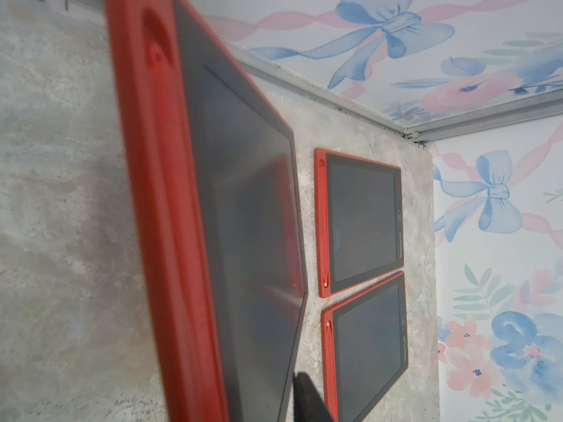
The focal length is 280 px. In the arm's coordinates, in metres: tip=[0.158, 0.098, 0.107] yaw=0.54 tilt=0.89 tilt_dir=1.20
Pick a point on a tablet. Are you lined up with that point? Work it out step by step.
Tablet: at (360, 217)
Going straight down, the gripper lands at: (138, 321)
Offset right in the picture ≈ 0.269 m
Offset up in the picture ≈ 0.063 m
Picture right, in the arm's axes = (cos(yaw), sin(yaw)) = (cos(0.54), sin(0.54)) = (0.858, 0.514)
Picture up, in the arm's axes = (-sin(yaw), cos(yaw)) = (-0.514, 0.858)
Move = offset right · picture right + offset up · picture up = 0.269 · (0.858, 0.514) + 0.063 · (-0.514, 0.858) = (0.198, 0.192) m
New position = tip + move = (0.158, 0.098) + (0.198, 0.192) = (0.356, 0.290) m
Length of the move = √(0.198² + 0.192²) = 0.276 m
Lined up (within 0.02 m)? 0.276 ≥ 0.02, so no
